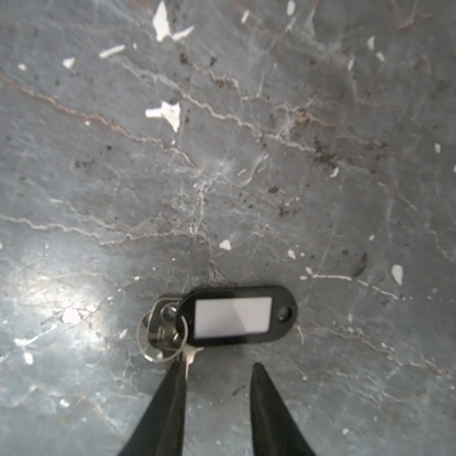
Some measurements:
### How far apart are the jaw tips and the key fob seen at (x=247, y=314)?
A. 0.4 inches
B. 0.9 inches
B.

